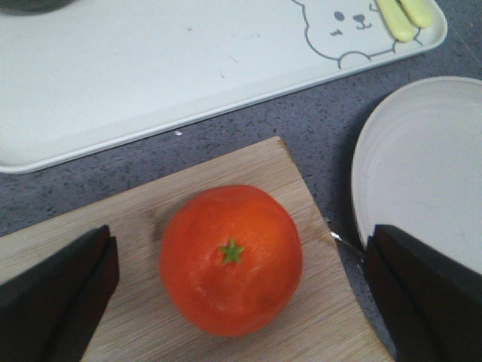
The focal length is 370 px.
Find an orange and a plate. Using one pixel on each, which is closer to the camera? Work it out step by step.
Orange: pixel (230, 256), depth: about 16.4 cm
Plate: pixel (417, 166), depth: about 28.1 cm
Depths: 16.4 < 28.1
Closer to the camera: orange
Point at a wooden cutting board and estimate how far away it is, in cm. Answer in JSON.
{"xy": [321, 326], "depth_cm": 21.1}
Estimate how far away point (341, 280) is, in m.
0.223
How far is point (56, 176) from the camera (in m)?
0.232
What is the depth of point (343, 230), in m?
0.253
